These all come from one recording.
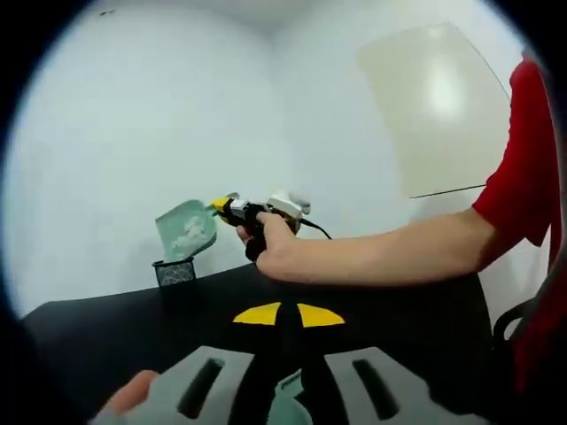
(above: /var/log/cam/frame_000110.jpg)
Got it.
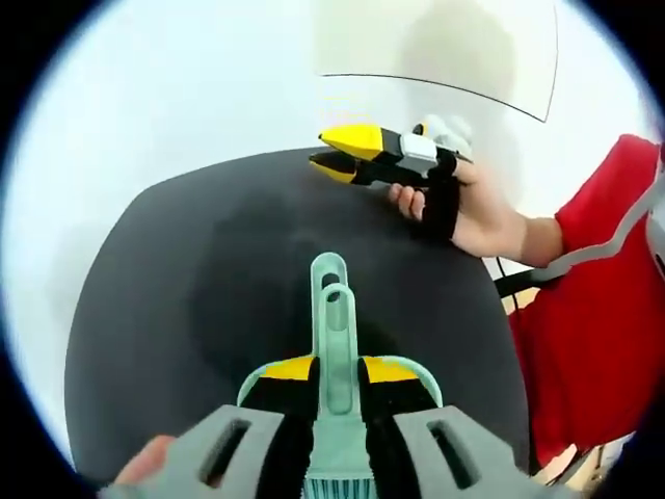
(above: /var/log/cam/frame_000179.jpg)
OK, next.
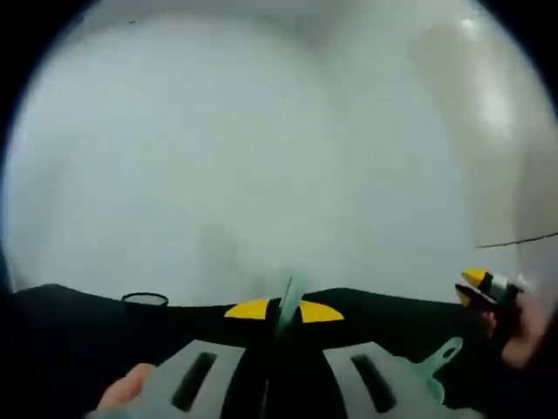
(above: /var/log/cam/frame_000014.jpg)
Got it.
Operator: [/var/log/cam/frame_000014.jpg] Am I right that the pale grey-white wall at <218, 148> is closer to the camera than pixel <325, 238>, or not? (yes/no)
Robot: yes
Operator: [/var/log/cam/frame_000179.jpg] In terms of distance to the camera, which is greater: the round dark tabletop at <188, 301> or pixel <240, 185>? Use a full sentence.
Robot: Of the round dark tabletop at <188, 301> and pixel <240, 185>, the one sitting further away is pixel <240, 185>.
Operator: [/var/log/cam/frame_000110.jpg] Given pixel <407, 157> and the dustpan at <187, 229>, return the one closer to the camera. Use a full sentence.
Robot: Out of pixel <407, 157> and the dustpan at <187, 229>, closest to the camera is the dustpan at <187, 229>.
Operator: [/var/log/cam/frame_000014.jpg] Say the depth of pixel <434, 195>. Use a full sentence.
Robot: The camera sees pixel <434, 195> at a depth of 398 mm.
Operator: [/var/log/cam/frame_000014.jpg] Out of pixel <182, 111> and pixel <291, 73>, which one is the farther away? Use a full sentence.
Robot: Looking at pixel <182, 111> and pixel <291, 73>, the one further back is pixel <291, 73>.
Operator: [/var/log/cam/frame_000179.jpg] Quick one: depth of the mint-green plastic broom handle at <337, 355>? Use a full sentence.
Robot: As far as I can tell, the mint-green plastic broom handle at <337, 355> is 119 mm from the camera.
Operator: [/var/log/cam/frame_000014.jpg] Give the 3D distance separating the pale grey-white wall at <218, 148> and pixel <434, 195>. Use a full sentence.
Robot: A straight line from the pale grey-white wall at <218, 148> to pixel <434, 195> would be 692 mm long.
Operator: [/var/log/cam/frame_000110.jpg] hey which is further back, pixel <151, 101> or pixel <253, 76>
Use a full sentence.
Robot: Between pixel <253, 76> and pixel <151, 101>, the one that lies farther from the camera is pixel <253, 76>.
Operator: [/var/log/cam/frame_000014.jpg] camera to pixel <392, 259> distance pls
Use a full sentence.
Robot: Relative to the camera, pixel <392, 259> sits at a depth of 519 mm.
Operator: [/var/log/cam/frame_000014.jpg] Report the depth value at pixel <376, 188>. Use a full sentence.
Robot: From the lens, pixel <376, 188> is about 600 mm away.
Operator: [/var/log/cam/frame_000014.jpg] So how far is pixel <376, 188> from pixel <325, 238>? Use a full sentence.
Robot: The estimated distance from pixel <325, 238> to pixel <376, 188> is 274 mm.
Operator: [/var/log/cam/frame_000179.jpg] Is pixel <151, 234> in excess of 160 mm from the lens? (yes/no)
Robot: yes
